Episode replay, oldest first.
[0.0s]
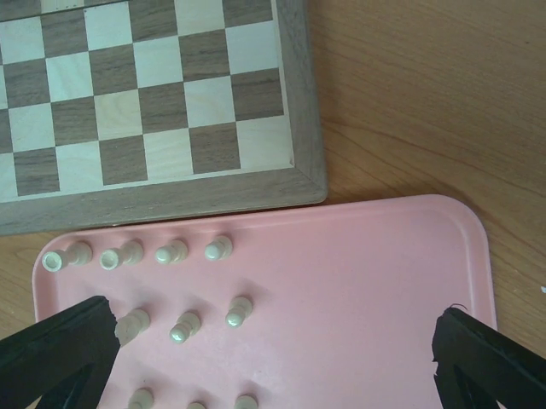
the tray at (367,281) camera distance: 22.4 centimetres.
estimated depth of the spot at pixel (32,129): 22.1 centimetres.
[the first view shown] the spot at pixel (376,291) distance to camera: 22.4 centimetres.
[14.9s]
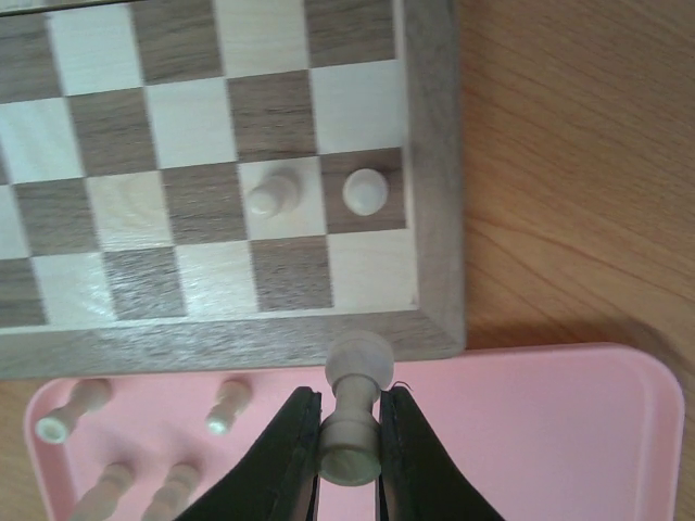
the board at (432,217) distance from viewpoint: 16.0 centimetres.
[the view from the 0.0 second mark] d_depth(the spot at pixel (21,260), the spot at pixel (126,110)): 3.3 centimetres.
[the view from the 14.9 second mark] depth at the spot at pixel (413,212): 16.0 centimetres.
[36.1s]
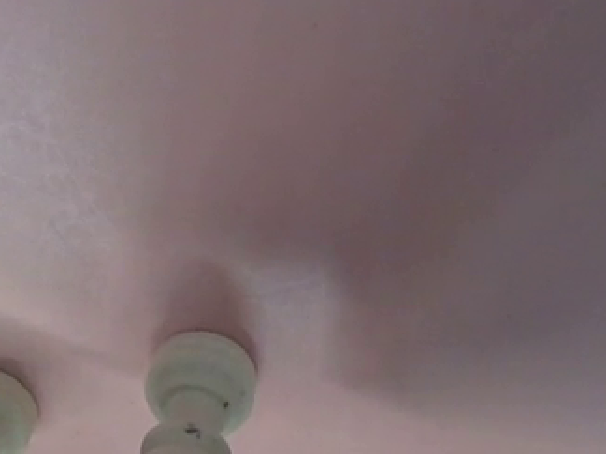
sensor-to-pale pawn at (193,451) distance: 9.1 centimetres.
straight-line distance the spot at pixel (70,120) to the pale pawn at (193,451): 4.5 centimetres.
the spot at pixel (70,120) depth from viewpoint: 9.2 centimetres.
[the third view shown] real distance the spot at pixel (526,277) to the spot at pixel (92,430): 7.0 centimetres.
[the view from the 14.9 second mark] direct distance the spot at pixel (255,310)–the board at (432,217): 7.9 centimetres.
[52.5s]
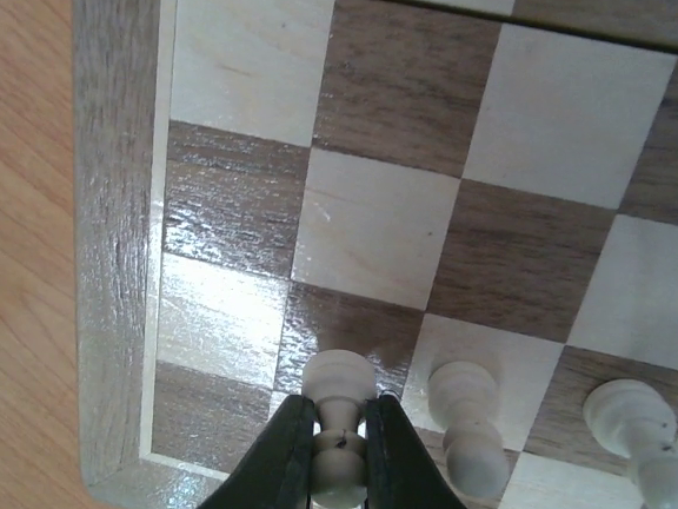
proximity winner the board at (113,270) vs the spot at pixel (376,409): The spot at pixel (376,409).
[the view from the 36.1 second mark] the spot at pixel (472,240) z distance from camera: 10.0 centimetres.
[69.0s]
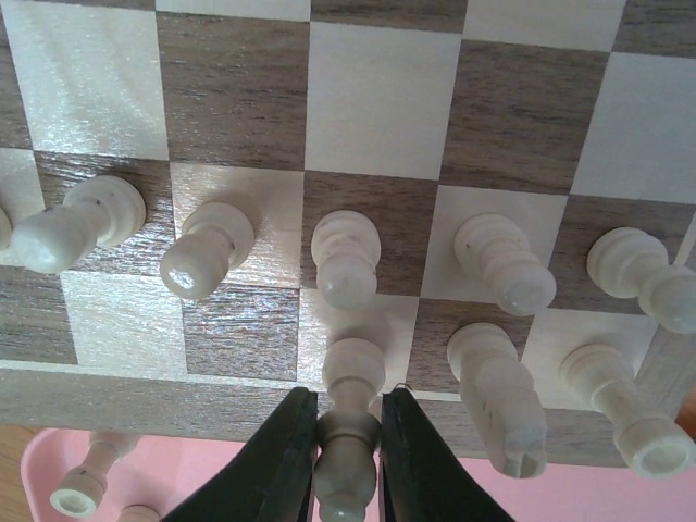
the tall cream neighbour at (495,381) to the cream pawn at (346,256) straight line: 4.3 centimetres.
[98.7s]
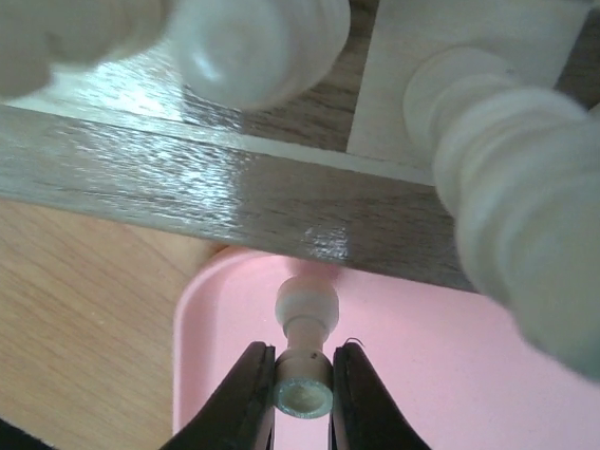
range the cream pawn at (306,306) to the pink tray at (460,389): 6.7 centimetres.
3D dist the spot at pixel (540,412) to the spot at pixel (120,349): 14.2 centimetres.
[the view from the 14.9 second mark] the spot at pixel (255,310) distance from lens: 17.3 centimetres.
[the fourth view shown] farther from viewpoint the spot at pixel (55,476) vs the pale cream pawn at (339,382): The spot at pixel (55,476).
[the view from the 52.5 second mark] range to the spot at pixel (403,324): 10.3 centimetres.
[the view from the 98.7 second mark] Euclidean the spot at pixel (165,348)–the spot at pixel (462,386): 9.9 centimetres.
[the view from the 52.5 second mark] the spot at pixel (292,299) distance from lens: 10.5 centimetres.
